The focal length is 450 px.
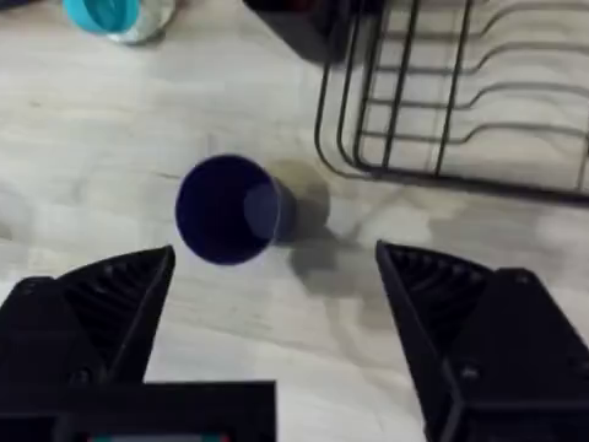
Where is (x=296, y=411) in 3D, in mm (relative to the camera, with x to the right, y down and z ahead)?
(1, 167, 396)

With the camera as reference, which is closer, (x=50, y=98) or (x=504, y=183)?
(x=504, y=183)

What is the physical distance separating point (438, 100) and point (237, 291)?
0.24 m

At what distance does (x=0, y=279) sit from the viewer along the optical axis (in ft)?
1.53

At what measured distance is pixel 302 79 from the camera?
395mm

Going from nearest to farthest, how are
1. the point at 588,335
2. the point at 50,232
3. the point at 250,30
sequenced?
the point at 588,335, the point at 250,30, the point at 50,232

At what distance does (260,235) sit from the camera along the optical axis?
0.40 metres

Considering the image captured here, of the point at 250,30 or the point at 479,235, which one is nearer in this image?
the point at 479,235

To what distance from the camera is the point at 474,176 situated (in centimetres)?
36.2

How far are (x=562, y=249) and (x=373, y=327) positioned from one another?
15.4 cm

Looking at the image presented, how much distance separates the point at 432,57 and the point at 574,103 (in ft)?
0.36

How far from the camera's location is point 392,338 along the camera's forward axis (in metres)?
0.38

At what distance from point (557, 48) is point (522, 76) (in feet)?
0.10

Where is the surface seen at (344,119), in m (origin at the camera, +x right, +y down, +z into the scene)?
(0.042, -0.087, 0.386)

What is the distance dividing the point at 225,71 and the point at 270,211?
0.14 meters

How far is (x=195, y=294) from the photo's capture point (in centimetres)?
41.6

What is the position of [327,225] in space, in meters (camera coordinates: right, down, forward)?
(0.027, 0.004, 0.388)

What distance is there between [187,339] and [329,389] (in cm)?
13.8

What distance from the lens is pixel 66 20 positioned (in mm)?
452

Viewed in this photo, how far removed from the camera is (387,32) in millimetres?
378

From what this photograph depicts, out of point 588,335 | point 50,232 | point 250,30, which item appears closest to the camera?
point 588,335

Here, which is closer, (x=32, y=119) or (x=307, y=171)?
(x=307, y=171)

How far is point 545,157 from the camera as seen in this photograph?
1.152 ft
